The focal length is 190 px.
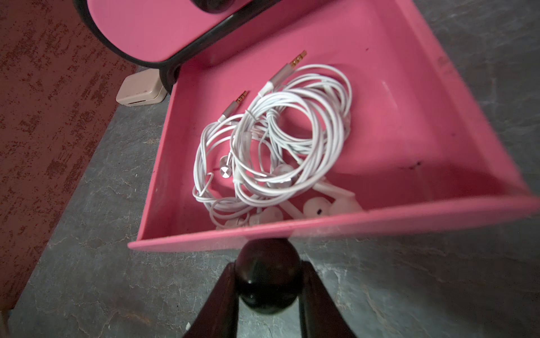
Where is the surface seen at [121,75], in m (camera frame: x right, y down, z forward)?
(-0.434, -0.251, 0.570)

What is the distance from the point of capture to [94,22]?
12.2cm

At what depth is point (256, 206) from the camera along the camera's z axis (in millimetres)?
110

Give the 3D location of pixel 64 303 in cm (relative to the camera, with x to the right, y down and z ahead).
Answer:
(-34.2, 21.9, 32.1)

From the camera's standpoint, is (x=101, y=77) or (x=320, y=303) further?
(x=101, y=77)

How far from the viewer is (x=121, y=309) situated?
25.7 cm

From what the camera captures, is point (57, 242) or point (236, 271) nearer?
point (236, 271)

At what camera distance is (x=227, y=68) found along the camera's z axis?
17.7 cm

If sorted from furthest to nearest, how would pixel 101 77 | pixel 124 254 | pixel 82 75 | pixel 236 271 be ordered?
pixel 101 77
pixel 82 75
pixel 124 254
pixel 236 271

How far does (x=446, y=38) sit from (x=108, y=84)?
2.406 ft

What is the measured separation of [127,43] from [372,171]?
0.611 ft

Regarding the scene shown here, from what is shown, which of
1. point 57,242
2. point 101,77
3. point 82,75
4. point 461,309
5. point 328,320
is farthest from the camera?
point 101,77

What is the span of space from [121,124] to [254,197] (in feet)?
1.660

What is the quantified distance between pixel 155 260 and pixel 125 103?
372mm

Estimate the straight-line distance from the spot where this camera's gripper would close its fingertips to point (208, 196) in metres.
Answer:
0.062

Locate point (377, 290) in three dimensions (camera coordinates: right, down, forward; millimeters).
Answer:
(84, 88, 143)

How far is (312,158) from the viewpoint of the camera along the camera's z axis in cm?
9.8

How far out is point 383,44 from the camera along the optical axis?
0.369ft

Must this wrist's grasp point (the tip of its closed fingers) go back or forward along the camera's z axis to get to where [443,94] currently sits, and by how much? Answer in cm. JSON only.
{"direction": "back", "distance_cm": 1.9}

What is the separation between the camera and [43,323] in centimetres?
33.1

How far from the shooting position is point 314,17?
0.478 feet

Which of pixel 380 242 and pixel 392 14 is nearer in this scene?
pixel 392 14

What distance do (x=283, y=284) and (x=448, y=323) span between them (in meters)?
0.130

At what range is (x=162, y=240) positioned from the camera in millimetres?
101

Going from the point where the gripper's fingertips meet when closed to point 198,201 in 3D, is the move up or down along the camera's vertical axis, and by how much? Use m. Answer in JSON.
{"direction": "up", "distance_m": 0.027}

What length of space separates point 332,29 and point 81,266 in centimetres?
49.8

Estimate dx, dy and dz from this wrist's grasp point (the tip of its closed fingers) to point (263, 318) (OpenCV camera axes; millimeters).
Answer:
(-3, 79, 77)
